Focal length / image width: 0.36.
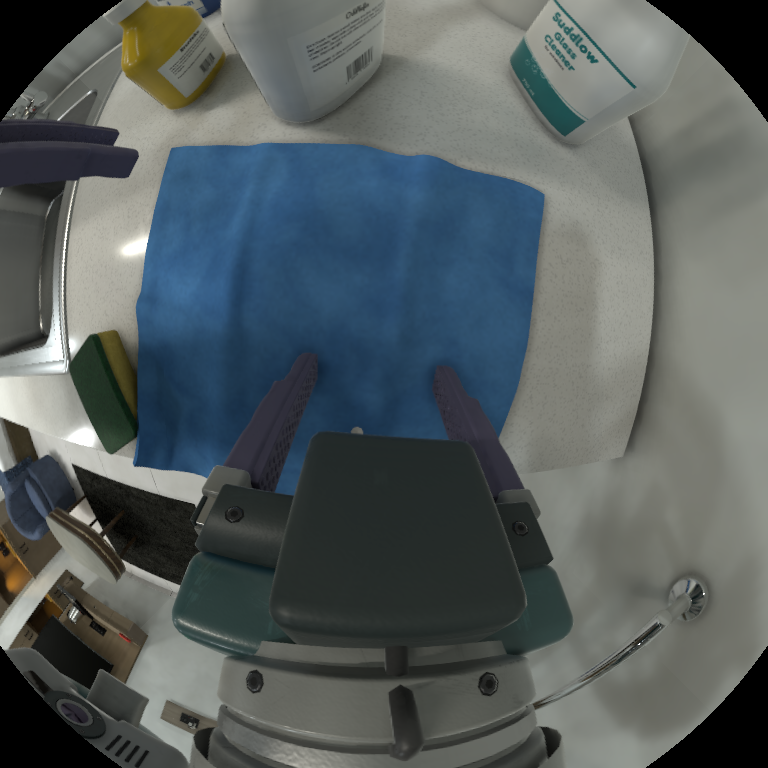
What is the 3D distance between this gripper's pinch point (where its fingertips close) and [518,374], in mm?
102

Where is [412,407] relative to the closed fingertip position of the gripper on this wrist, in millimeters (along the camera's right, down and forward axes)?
(24, 23, 20)

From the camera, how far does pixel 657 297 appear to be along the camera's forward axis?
176 mm

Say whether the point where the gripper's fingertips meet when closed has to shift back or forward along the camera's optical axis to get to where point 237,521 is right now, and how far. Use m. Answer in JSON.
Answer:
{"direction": "back", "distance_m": 0.118}

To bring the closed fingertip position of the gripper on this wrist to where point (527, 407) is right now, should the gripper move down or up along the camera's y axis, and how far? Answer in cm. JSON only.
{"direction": "down", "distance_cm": 2.6}

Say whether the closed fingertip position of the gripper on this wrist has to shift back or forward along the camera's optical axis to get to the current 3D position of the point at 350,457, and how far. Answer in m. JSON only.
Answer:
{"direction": "back", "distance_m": 0.124}

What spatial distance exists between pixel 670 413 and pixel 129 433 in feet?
1.57

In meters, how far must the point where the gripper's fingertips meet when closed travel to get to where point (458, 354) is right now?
0.06

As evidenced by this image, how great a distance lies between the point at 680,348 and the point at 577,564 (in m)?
0.31

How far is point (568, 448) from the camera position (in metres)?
0.21

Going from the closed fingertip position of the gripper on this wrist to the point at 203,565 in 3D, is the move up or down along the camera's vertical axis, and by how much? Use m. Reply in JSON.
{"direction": "down", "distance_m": 0.043}

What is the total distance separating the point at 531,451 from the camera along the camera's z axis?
20.8cm

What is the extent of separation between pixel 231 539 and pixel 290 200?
184mm

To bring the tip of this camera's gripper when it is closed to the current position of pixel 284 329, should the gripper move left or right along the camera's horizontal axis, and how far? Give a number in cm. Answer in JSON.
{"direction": "left", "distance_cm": 5.9}

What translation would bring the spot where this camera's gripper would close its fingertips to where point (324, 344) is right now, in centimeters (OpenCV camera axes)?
(-3.3, -1.7, 0.4)

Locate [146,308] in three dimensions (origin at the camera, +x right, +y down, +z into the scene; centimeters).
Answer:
(-18.0, -5.7, 15.3)

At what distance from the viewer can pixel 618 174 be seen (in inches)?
5.53

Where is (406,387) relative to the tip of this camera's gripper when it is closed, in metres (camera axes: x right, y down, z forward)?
(0.019, 0.010, 0.016)

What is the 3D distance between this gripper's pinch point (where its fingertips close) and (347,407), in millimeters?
35

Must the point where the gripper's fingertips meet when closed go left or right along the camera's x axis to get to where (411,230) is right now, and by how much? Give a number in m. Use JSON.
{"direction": "right", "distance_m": 0.021}
